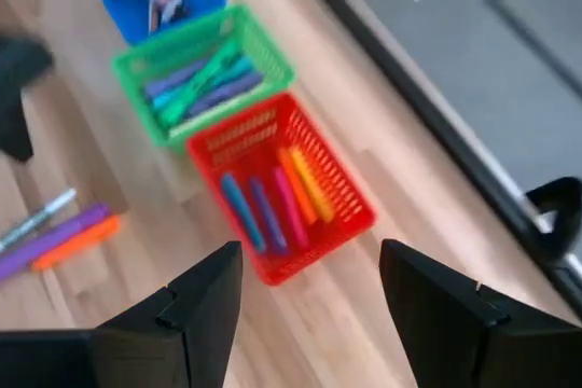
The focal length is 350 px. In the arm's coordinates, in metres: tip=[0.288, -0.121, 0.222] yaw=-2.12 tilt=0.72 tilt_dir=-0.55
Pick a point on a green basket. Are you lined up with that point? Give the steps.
Green basket: at (201, 70)
Spot straight below the gripper: (292, 300)
Error right in the image ≈ -0.095 m
Error up in the image ≈ 0.229 m
Image right, in the arm's axes = (cos(yaw), sin(yaw)) = (cos(-2.12), sin(-2.12)) = (-0.522, -0.853)
Image up, in the arm's axes = (-sin(yaw), cos(yaw)) = (0.853, -0.522)
Move = error right * image right + error up * image up = -0.095 * (-0.522, -0.853) + 0.229 * (0.853, -0.522) = (0.245, -0.039) m
Target = tip + move = (0.288, -0.121) + (0.245, -0.039) = (0.533, -0.160) m
Distance to move = sqrt(0.245^2 + (-0.039)^2) = 0.248 m
Lined up (within 0.02 m)? 0.248 >= 0.02, so no
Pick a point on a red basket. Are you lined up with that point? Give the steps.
Red basket: at (281, 201)
Spot straight below the gripper: (292, 300)
Error right in the image ≈ -0.010 m
Error up in the image ≈ 0.097 m
Image right, in the arm's axes = (cos(yaw), sin(yaw)) = (cos(-2.12), sin(-2.12)) = (-0.522, -0.853)
Image up, in the arm's axes = (-sin(yaw), cos(yaw)) = (0.853, -0.522)
Move = error right * image right + error up * image up = -0.010 * (-0.522, -0.853) + 0.097 * (0.853, -0.522) = (0.088, -0.042) m
Target = tip + move = (0.288, -0.121) + (0.088, -0.042) = (0.376, -0.163) m
Distance to move = sqrt(0.088^2 + (-0.042)^2) = 0.098 m
Lined up (within 0.02 m)? 0.098 >= 0.02, so no
